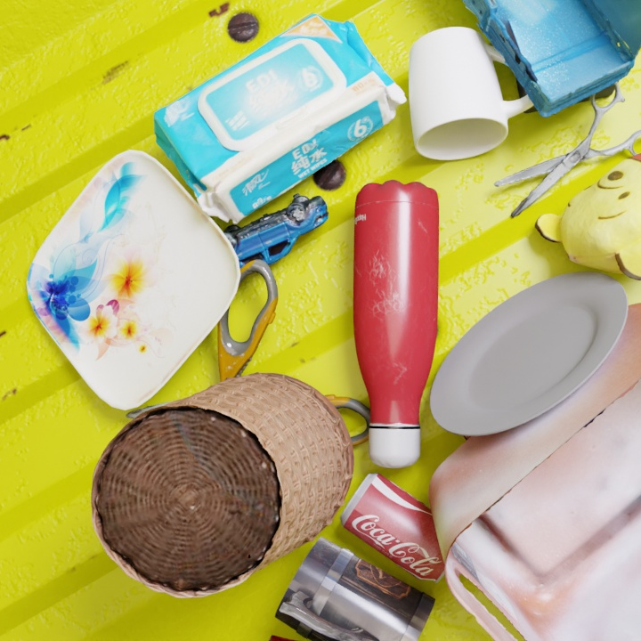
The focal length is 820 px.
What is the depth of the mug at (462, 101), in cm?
70.3
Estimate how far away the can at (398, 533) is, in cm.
68.6
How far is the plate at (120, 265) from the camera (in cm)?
71.6
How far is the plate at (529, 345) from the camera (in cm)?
64.5
